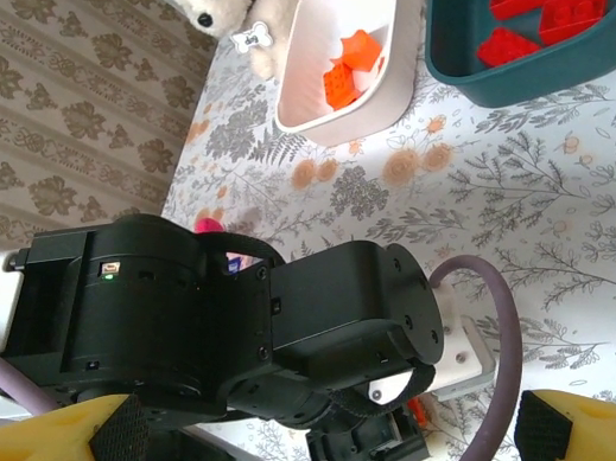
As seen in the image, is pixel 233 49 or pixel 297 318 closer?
pixel 297 318

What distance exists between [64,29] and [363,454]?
2.708 ft

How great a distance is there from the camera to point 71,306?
173 mm

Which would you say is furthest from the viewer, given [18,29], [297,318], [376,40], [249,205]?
[18,29]

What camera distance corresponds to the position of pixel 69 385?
0.519 ft

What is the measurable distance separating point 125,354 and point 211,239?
0.244 ft

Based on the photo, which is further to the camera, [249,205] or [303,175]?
[249,205]

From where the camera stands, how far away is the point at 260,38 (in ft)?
2.022

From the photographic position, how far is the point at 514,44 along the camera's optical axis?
39.2cm

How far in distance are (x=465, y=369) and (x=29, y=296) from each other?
0.223 metres

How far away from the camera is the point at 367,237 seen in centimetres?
46.6

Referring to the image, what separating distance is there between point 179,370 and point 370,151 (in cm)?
38.0

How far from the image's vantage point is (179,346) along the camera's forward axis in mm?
175

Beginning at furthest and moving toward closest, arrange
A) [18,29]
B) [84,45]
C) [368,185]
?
[84,45]
[18,29]
[368,185]

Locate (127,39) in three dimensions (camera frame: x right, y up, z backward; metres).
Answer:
(-0.331, 0.351, -0.864)

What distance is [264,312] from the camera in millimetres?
198

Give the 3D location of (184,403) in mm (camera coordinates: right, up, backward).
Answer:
(-47, -66, -176)

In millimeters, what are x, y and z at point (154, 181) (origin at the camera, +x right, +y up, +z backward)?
(-290, 92, -892)

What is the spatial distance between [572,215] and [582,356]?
0.102 metres

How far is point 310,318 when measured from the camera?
0.600ft

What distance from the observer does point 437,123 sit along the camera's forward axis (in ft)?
1.484

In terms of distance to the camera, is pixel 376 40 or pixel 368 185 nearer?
pixel 368 185

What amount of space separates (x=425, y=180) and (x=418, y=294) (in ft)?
0.828
